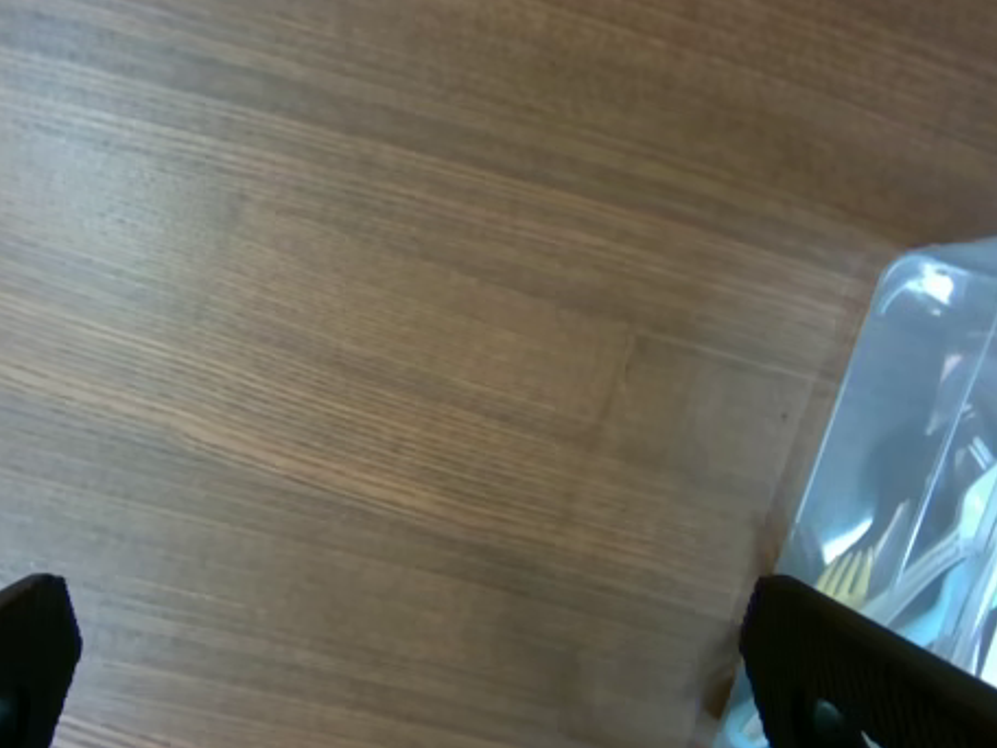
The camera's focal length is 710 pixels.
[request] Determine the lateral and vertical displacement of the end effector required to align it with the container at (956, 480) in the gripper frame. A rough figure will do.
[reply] 232 mm right, 107 mm down.
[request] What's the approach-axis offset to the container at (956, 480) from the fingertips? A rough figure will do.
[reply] 178 mm.
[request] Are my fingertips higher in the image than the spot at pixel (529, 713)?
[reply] Yes.
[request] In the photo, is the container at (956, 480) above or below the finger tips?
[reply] Above.
